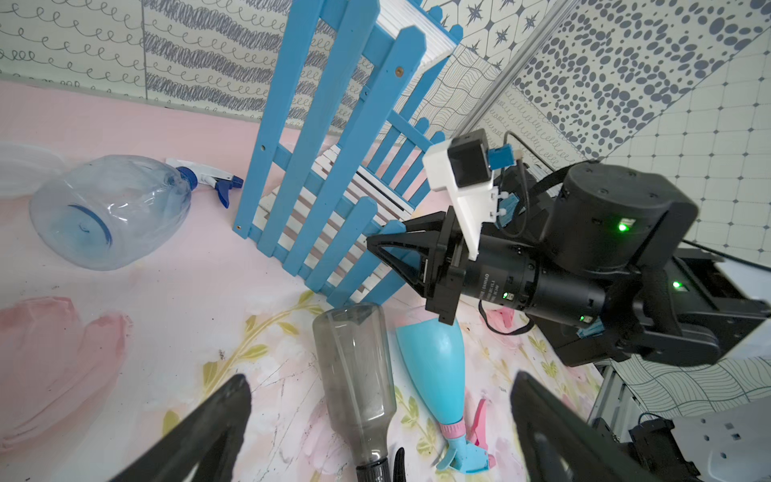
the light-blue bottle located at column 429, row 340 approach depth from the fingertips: 181 mm
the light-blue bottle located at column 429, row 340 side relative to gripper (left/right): right
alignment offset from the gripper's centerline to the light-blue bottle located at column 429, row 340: 61 mm to the right and 173 mm down
